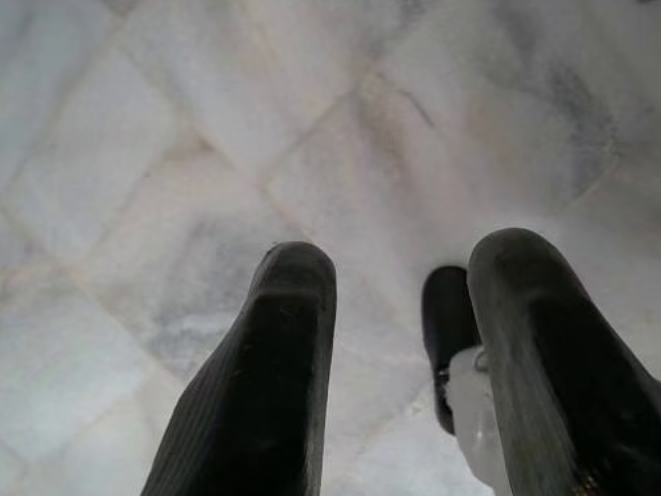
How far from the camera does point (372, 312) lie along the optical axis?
663mm

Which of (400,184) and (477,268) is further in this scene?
(400,184)

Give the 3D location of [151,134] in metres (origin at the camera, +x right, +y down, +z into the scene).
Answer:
(-0.227, -0.144, 0.704)

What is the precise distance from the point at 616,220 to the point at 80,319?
679mm

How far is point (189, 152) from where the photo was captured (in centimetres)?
69.6

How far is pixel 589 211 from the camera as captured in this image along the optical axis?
0.617 metres

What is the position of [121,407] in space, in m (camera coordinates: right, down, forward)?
(-0.270, 0.207, 0.727)

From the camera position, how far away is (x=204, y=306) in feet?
2.296

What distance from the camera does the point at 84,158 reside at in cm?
72.2

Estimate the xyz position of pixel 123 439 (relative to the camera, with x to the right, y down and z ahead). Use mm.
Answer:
(-269, 249, 729)

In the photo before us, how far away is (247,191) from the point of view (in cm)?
68.5

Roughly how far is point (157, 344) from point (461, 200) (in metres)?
0.423

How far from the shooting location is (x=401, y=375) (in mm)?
659

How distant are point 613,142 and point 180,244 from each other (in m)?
0.539

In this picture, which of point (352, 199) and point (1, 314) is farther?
point (1, 314)

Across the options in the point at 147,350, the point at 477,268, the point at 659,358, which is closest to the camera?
the point at 477,268

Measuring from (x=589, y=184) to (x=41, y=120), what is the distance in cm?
69.2

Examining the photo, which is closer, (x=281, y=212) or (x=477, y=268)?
(x=477, y=268)

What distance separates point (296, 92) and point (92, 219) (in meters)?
0.310

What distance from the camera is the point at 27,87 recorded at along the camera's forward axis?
0.733 meters

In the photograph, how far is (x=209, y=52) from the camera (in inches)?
27.06

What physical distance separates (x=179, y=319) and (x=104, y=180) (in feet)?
0.665

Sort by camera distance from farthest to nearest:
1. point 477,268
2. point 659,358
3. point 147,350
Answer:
1. point 147,350
2. point 659,358
3. point 477,268
